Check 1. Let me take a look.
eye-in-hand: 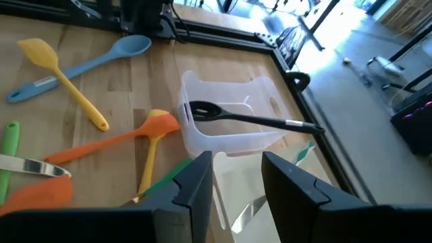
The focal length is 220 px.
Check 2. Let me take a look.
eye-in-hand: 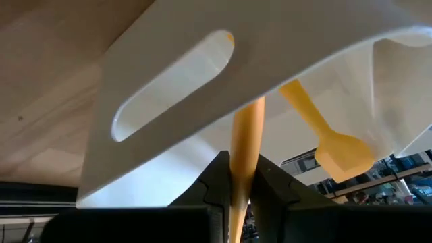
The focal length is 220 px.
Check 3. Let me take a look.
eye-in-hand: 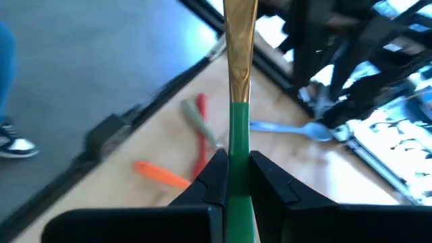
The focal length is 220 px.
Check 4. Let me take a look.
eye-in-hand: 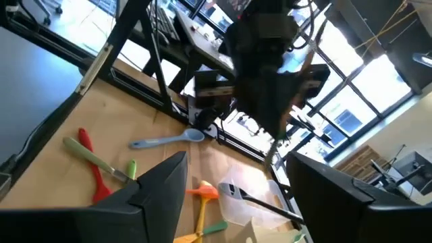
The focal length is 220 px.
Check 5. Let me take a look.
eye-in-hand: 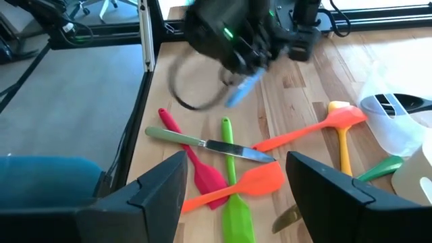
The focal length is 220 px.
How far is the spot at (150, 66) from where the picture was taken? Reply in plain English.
In this image, the depth of the spot at (150, 66) is roughly 483 mm.
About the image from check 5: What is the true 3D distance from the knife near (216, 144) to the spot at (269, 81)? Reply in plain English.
The Euclidean distance from the knife near (216, 144) to the spot at (269, 81) measures 185 mm.
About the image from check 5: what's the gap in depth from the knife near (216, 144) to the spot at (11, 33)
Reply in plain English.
Along the optical axis, the spot at (11, 33) is offset behind the knife near (216, 144) by 1724 mm.
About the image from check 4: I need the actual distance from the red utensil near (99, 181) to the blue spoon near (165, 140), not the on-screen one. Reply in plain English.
distance from the red utensil near (99, 181) to the blue spoon near (165, 140) is roughly 228 mm
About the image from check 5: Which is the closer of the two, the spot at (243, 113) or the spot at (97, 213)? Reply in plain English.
Out of the spot at (243, 113) and the spot at (97, 213), closest to the camera is the spot at (97, 213).
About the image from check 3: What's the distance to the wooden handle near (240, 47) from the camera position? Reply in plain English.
The camera is separated from the wooden handle near (240, 47) by 108 mm.
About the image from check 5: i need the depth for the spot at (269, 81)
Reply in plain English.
The distance between the lens and the spot at (269, 81) is 444 mm.
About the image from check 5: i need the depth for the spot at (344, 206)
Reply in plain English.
Measured from the camera, the spot at (344, 206) is 65 mm away.
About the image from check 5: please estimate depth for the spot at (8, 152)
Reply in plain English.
The image puts the spot at (8, 152) at a depth of 1364 mm.
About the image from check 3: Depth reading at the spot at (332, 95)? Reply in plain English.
The spot at (332, 95) is at a depth of 198 mm.
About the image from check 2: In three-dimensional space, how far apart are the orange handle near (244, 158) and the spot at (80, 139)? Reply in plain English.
The straight-line distance between the orange handle near (244, 158) and the spot at (80, 139) is 185 mm.
